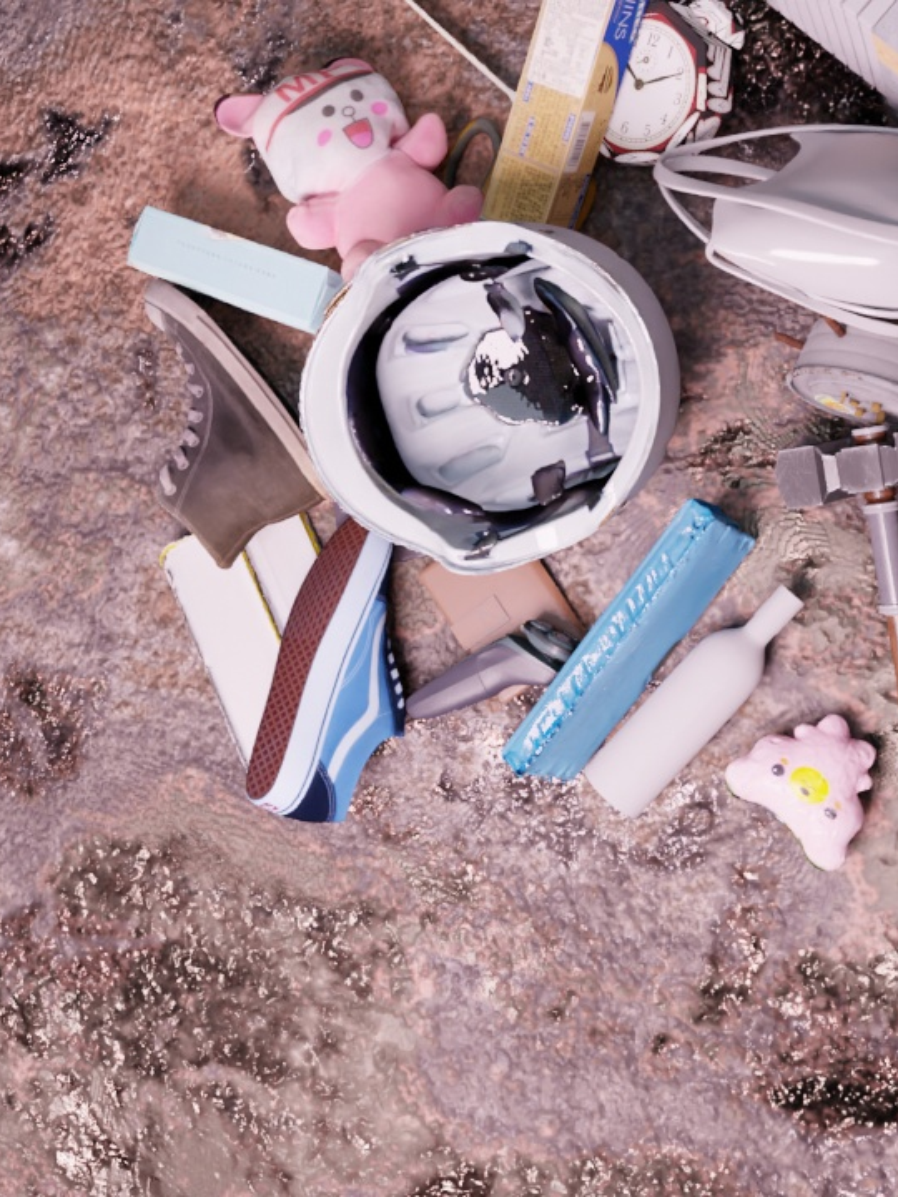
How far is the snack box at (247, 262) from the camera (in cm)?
119.4
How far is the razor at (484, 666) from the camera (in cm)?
113.4
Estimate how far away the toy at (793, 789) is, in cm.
106.4
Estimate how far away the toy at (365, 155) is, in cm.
114.8
